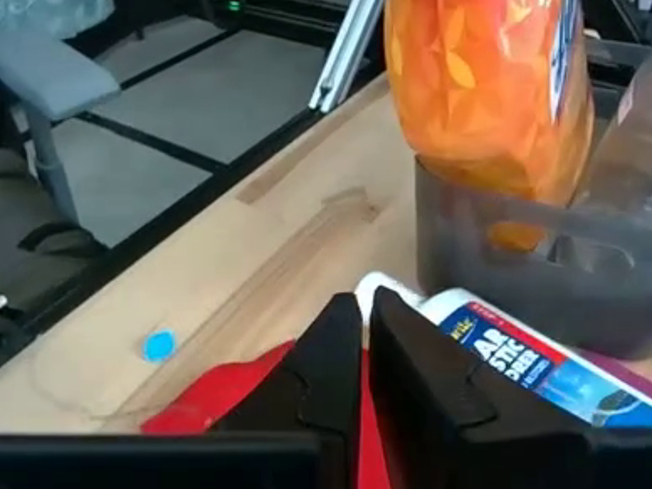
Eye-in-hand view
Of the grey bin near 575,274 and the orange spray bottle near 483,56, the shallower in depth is the orange spray bottle.
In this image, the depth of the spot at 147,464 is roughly 3.5 cm.
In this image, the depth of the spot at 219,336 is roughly 27.3 cm.
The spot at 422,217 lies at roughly 26.4 cm from the camera.
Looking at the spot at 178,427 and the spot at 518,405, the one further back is the spot at 178,427.
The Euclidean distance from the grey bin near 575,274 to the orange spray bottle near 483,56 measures 10.5 cm.
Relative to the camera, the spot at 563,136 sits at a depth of 22.5 cm.
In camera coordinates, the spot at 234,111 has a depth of 227.6 cm.
